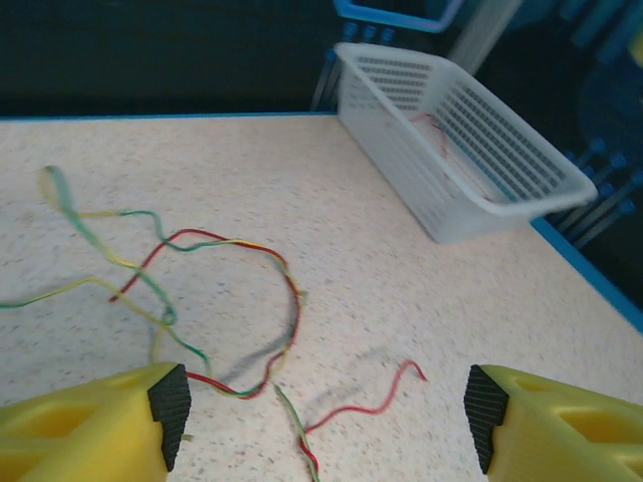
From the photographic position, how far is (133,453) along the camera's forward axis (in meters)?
0.07

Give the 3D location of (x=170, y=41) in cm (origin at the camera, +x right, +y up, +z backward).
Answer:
(-17.4, 22.8, -44.5)

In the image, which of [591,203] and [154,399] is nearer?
[154,399]

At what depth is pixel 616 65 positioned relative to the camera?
0.54 metres

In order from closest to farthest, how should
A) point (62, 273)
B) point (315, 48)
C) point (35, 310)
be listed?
1. point (35, 310)
2. point (62, 273)
3. point (315, 48)

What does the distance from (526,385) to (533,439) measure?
15 millimetres

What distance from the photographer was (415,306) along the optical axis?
0.42 metres

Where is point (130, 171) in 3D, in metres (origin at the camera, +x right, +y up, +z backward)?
(-0.201, 0.073, -0.409)

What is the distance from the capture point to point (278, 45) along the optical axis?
0.52 metres

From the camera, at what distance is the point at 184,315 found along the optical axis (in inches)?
12.75

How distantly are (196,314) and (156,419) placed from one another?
260mm

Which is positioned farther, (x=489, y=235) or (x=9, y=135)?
(x=489, y=235)

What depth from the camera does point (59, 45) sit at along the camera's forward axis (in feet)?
1.29

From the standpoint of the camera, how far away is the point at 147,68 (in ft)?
1.50

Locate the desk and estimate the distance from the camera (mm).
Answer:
(452, 301), 441 mm

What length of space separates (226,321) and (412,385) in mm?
175

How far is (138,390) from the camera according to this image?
0.07 meters

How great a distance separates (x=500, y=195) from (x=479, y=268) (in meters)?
0.18

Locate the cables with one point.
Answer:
[296, 301]
